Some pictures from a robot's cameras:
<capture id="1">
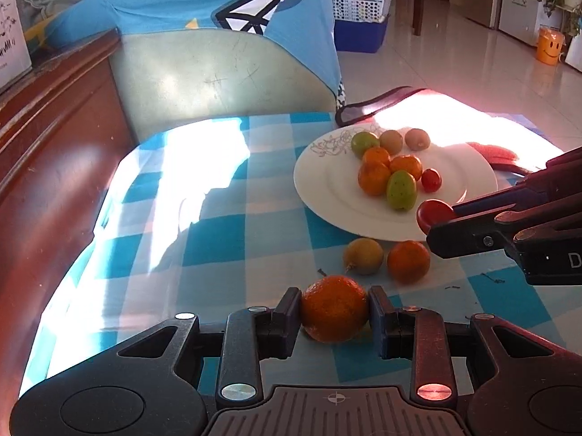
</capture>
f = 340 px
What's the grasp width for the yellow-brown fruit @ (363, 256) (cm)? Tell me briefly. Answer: The yellow-brown fruit @ (363, 256): about 3.1 cm.
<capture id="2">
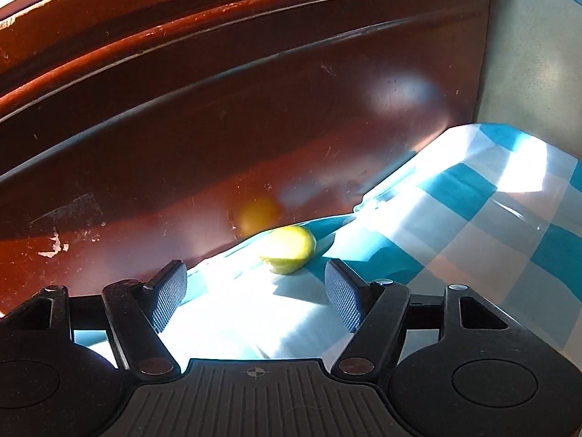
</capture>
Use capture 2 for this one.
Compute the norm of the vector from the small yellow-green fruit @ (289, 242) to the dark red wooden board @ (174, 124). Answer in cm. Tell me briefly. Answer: Straight line: 10.4 cm.
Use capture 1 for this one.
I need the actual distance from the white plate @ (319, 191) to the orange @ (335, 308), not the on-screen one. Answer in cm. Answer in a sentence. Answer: I get 18.8 cm.
